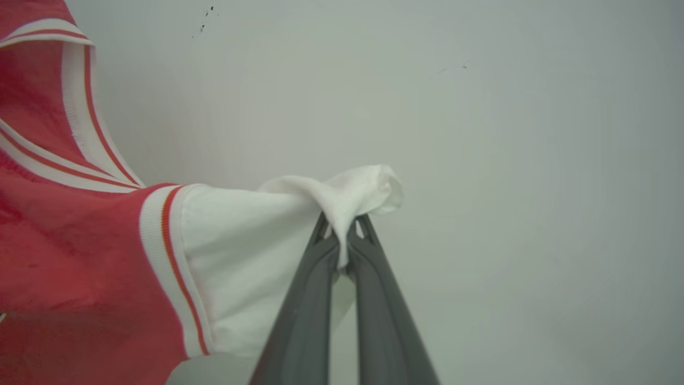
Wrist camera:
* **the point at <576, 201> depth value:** 33 centimeters
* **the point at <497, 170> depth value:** 34 centimeters
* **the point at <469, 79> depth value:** 33 centimeters
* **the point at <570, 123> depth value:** 31 centimeters
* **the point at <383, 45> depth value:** 33 centimeters
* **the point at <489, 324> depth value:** 39 centimeters
